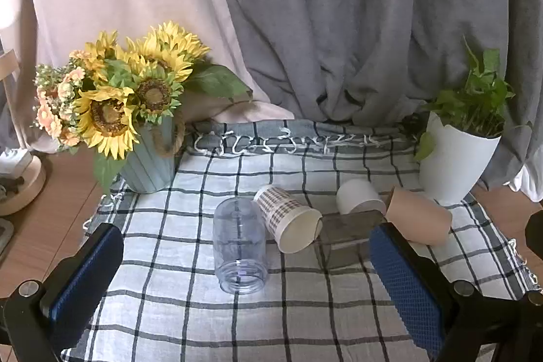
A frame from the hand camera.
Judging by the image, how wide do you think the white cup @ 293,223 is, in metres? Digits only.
0.058
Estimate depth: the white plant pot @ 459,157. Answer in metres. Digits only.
0.386
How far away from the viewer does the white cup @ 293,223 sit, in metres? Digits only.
0.372
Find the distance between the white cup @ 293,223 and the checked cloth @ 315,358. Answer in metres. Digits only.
0.176
